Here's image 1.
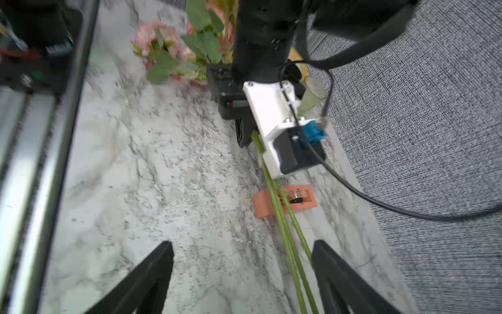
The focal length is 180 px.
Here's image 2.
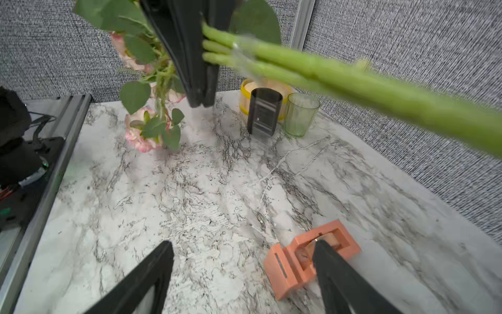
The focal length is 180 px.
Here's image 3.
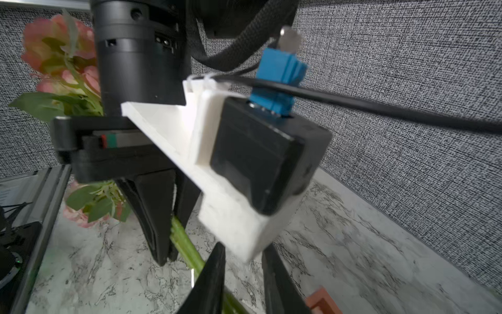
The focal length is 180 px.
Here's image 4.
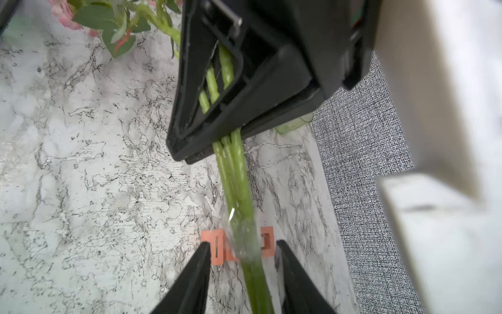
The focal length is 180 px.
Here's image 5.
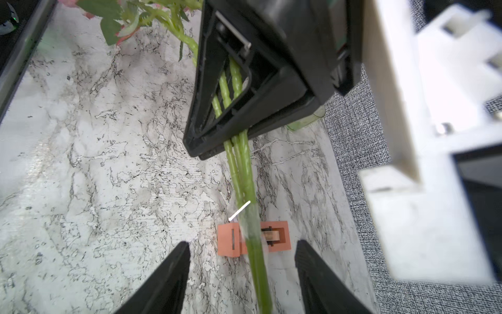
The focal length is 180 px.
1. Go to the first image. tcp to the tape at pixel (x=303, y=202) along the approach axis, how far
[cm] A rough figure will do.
about 21 centimetres
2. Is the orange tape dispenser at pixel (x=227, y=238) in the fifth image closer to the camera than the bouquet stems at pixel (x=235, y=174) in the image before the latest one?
no
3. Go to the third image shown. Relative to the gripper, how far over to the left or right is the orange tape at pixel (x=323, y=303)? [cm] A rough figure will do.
right 11 centimetres
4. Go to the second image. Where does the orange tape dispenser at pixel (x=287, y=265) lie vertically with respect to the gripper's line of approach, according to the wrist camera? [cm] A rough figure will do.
down 12 centimetres
